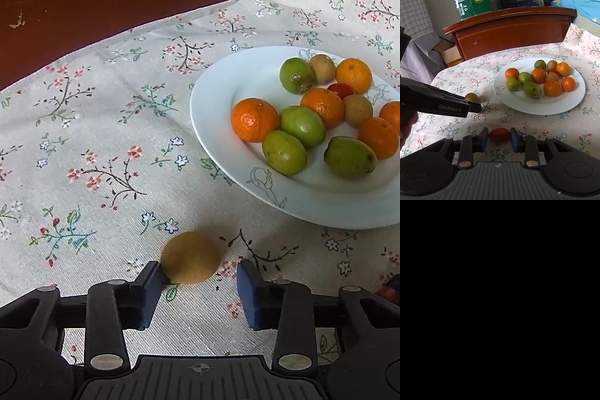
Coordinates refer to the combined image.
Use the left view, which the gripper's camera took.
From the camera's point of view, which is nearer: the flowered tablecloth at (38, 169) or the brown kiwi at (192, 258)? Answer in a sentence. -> The brown kiwi is closer.
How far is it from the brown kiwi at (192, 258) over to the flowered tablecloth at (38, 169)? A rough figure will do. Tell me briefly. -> Roughly 5in in a straight line.
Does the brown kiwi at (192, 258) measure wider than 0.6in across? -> Yes.
